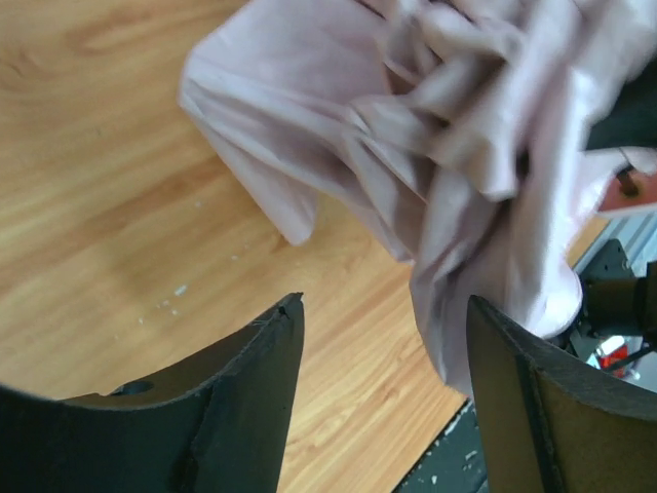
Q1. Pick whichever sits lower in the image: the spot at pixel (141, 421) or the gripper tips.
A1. the spot at pixel (141, 421)

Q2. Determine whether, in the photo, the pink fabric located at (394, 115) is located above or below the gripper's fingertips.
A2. above

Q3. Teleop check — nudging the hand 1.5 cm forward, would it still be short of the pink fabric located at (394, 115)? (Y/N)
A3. Y

